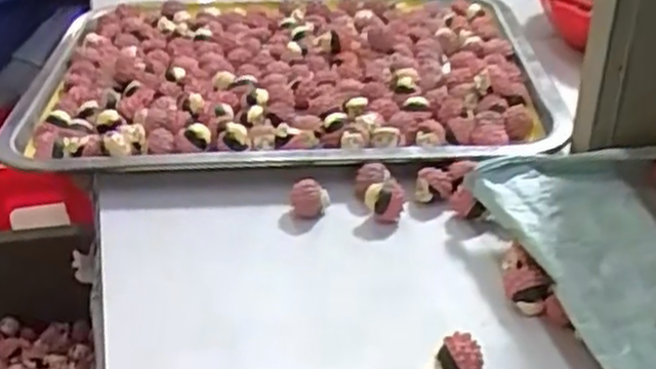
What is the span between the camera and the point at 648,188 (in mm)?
408

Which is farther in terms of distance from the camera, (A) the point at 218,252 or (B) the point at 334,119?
(B) the point at 334,119

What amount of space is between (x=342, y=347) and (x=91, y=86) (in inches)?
11.35

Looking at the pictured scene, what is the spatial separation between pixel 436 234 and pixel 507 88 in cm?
13.5

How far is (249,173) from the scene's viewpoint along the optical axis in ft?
1.511

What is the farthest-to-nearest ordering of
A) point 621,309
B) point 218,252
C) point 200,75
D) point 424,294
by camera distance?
1. point 200,75
2. point 218,252
3. point 424,294
4. point 621,309

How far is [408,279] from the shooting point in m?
0.382

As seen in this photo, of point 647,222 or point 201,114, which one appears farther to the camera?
point 201,114

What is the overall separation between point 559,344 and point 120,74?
355 mm

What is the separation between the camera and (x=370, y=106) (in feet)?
1.632

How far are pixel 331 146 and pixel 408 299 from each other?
131mm

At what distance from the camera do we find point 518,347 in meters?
0.345

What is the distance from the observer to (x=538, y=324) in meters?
0.355

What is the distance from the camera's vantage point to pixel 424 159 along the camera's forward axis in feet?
1.485

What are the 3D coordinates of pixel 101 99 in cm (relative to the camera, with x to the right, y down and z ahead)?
(-15.3, -5.7, 51.8)

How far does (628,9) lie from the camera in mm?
394

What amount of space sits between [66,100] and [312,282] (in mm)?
244

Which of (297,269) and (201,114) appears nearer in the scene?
(297,269)

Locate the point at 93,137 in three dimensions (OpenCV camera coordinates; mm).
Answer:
(-144, -29, 471)

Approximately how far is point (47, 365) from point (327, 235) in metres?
0.404

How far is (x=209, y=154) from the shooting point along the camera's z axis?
0.460 m

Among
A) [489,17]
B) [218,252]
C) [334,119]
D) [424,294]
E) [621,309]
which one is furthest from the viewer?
[489,17]

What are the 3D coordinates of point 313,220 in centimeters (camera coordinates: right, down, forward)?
(-0.8, 2.0, 42.7)
